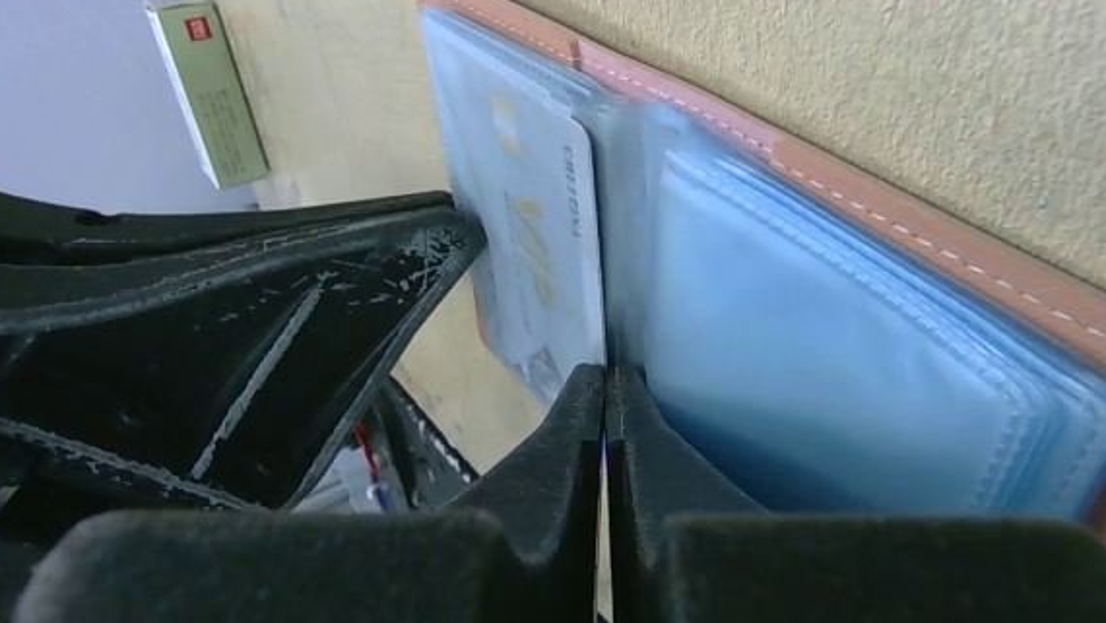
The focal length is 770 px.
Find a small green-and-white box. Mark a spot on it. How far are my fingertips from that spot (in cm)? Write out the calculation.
Where the fingertips would meet: pixel (604, 380), depth ~ 15.0 cm
Small green-and-white box: pixel (191, 35), depth ~ 44.9 cm
Forward = object depth - fingertip depth = 44.9 - 15.0 = 29.9 cm
Right of the fingertips ~ -24.9 cm
Down from the fingertips ~ -17.3 cm
Distance = sqrt(forward**2 + right**2 + down**2) = sqrt(29.9**2 + (-24.9)**2 + (-17.3)**2) = 42.6 cm
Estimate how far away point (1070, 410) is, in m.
0.07
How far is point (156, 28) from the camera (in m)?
0.45
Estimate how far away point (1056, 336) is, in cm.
7.2
